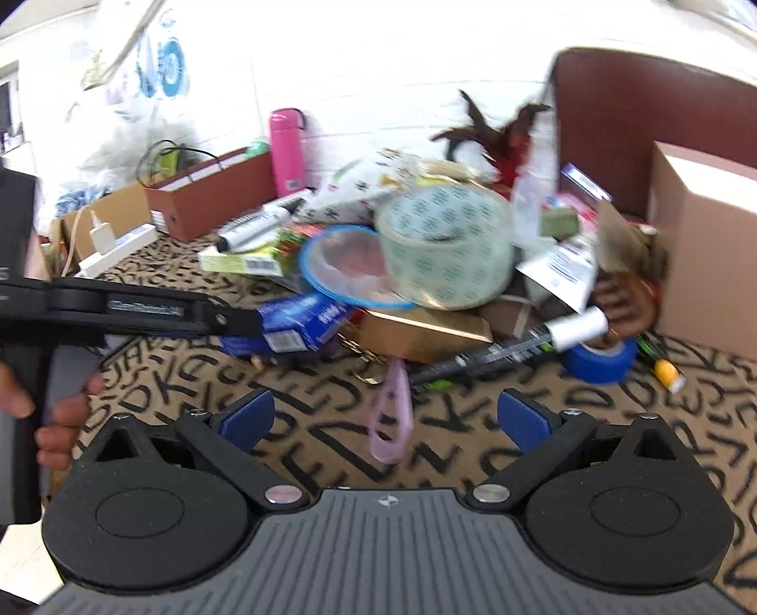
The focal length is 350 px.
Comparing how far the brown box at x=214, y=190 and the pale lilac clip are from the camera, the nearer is the pale lilac clip.
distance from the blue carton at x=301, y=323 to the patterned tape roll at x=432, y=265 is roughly 8.6 centimetres
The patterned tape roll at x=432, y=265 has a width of 8.3 centimetres.
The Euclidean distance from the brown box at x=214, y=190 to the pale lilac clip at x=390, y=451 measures 60.1 centimetres.
